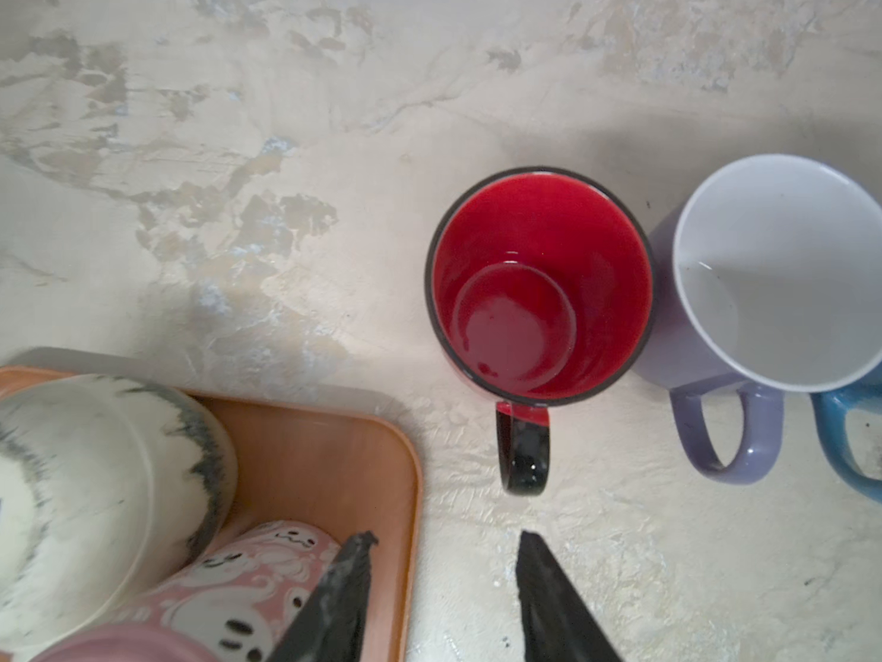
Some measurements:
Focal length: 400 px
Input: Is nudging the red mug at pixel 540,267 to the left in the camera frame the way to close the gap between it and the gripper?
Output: Yes
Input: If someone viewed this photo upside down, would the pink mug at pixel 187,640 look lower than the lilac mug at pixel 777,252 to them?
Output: No
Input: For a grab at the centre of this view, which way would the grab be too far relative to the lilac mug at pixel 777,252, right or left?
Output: Left
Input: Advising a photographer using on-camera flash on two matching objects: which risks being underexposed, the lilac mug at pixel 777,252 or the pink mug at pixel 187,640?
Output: The lilac mug
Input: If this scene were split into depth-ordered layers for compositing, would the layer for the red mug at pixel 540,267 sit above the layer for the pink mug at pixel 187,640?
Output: No
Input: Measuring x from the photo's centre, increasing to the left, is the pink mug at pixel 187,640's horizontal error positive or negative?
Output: Positive
